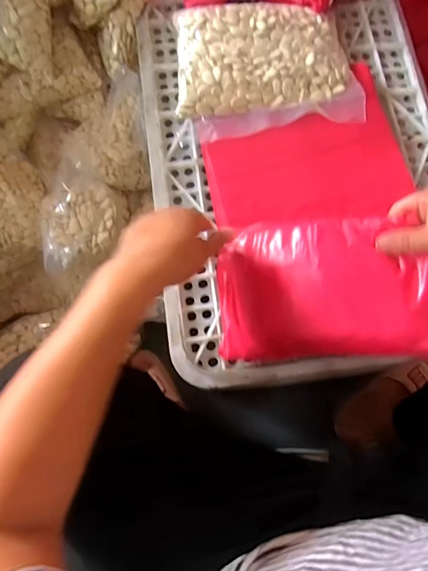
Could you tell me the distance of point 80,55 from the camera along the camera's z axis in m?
0.64

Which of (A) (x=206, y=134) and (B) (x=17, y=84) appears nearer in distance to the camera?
(A) (x=206, y=134)

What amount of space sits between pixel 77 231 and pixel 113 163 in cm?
11.9

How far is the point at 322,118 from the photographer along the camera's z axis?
516mm

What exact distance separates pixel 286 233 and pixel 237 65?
0.27 meters

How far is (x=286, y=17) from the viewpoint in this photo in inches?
22.40

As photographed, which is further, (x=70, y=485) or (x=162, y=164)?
(x=162, y=164)

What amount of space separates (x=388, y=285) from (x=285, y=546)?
0.837 ft

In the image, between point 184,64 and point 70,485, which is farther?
point 184,64

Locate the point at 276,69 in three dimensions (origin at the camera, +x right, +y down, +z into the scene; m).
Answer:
(0.084, -0.289, 0.546)

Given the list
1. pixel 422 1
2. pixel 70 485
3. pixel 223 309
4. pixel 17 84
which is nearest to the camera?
pixel 70 485

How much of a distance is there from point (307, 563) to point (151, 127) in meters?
0.53

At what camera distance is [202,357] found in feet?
1.60

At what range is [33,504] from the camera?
0.26 meters

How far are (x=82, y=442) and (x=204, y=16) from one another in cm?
57.0

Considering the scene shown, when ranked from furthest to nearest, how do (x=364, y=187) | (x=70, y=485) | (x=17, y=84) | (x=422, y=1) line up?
(x=422, y=1), (x=17, y=84), (x=364, y=187), (x=70, y=485)

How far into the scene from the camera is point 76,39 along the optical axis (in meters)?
0.64

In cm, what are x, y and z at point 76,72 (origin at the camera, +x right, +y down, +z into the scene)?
(-21.3, -33.1, 63.4)

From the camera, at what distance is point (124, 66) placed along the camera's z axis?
2.095ft

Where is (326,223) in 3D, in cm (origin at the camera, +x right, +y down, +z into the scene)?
(11.8, -6.5, 42.3)

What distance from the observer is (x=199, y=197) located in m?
0.54

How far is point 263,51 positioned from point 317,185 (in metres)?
0.20

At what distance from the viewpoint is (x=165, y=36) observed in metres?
0.61
